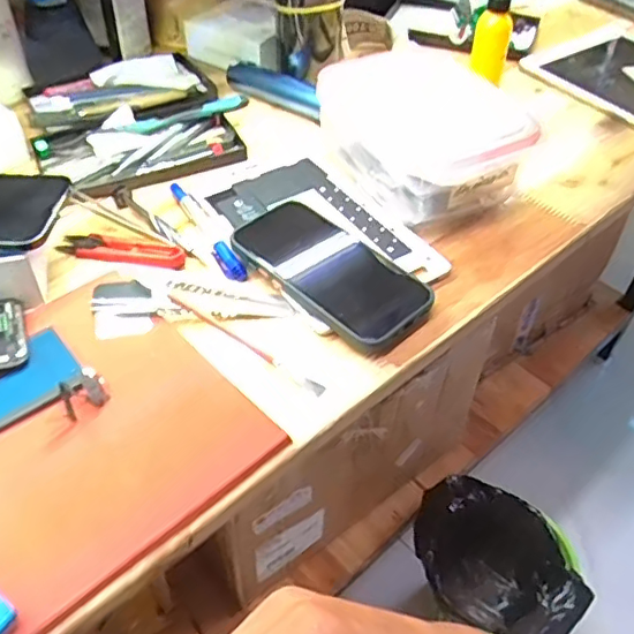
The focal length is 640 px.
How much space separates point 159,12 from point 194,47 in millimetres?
78

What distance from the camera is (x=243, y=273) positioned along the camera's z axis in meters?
0.474

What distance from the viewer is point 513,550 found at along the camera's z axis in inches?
34.58

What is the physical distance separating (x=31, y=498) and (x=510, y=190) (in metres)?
0.411

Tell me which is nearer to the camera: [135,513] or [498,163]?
[135,513]

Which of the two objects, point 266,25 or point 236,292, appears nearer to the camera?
point 236,292

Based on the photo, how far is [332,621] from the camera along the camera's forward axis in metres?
0.219

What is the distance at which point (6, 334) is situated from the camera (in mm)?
411

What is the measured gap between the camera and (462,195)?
1.602 feet

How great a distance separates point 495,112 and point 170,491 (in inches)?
13.69

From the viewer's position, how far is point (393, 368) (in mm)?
420

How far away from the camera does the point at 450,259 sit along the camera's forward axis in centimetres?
49.3

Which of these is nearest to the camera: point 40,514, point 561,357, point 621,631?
point 40,514

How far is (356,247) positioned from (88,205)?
21.9cm

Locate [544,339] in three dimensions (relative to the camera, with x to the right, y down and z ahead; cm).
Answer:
(40.4, 4.0, 114.3)

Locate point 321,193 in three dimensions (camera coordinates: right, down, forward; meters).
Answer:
(0.003, -0.105, 0.544)

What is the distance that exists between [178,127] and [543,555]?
69.8cm

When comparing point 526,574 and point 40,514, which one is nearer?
point 40,514

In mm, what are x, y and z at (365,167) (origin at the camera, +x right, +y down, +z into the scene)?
(41, -124, 535)

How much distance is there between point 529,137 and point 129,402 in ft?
1.125

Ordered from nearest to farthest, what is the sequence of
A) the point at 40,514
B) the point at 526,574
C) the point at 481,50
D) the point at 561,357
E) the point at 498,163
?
the point at 40,514 → the point at 498,163 → the point at 481,50 → the point at 526,574 → the point at 561,357

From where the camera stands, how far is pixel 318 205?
0.534 meters

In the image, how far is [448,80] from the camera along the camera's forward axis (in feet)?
1.664
